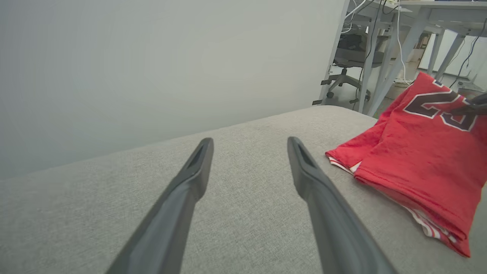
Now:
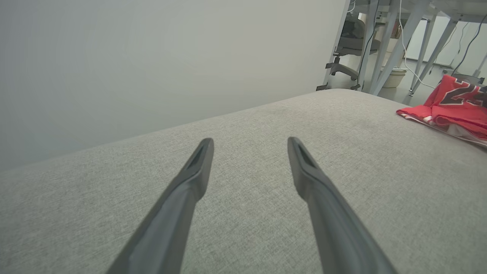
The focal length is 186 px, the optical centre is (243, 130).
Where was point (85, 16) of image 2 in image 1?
[108, 55]
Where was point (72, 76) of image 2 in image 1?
[98, 100]
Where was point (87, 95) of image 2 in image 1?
[108, 113]
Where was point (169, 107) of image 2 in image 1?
[174, 122]
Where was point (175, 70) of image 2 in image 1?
[179, 92]
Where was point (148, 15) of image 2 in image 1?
[157, 51]
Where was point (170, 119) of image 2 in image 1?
[174, 132]
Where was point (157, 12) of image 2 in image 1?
[164, 48]
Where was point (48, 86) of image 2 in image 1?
[80, 107]
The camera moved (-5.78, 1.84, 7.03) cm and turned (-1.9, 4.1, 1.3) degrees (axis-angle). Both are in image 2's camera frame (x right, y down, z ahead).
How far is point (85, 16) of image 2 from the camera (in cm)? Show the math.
Same point in image 1: (108, 55)
Lens distortion: too large to triangulate
Depth by eye ≈ 27.7 cm
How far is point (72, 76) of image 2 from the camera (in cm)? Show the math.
Same point in image 1: (98, 100)
Lens distortion: too large to triangulate
Depth by eye ≈ 29.9 cm
